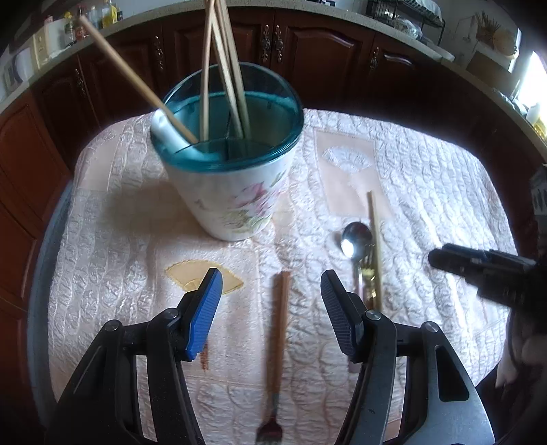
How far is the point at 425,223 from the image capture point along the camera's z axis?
0.249m

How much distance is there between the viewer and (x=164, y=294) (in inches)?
6.85

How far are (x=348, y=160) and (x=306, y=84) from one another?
63.6 cm

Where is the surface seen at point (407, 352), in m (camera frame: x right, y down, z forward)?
(0.055, 0.052, 0.060)

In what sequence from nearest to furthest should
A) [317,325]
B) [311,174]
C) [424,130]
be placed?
[317,325] → [311,174] → [424,130]

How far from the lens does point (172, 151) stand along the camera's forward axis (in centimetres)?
13.8

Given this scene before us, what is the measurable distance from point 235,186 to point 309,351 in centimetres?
15.1

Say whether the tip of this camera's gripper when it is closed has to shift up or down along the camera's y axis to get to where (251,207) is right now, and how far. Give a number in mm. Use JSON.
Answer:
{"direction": "up", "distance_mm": 48}

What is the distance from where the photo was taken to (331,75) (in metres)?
0.673

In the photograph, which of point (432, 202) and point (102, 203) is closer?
point (102, 203)

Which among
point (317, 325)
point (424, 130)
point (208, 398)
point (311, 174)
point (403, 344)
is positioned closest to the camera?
point (403, 344)

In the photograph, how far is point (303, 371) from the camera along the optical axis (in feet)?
0.489

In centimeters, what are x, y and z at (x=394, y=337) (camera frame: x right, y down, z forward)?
(4.7, 4.3, 6.2)

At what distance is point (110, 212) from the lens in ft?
0.680

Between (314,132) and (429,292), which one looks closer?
(429,292)

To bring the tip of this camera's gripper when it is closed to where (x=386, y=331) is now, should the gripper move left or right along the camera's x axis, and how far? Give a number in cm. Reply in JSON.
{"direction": "right", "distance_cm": 4.5}

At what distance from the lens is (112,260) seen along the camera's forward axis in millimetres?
184

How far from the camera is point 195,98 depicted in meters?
0.164

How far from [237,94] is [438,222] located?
0.332m

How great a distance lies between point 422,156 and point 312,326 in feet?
1.114

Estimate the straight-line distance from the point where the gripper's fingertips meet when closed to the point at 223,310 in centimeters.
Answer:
7.5

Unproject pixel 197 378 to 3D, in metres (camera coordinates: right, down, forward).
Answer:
(-0.062, 0.131, 0.137)

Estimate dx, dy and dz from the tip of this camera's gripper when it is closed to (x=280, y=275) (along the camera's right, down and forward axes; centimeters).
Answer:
(0.9, 1.4, 7.0)

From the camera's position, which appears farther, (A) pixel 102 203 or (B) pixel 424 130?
(B) pixel 424 130

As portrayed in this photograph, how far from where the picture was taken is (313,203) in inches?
9.84

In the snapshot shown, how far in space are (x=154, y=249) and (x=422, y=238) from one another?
13.11 inches

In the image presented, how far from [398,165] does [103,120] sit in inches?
43.61
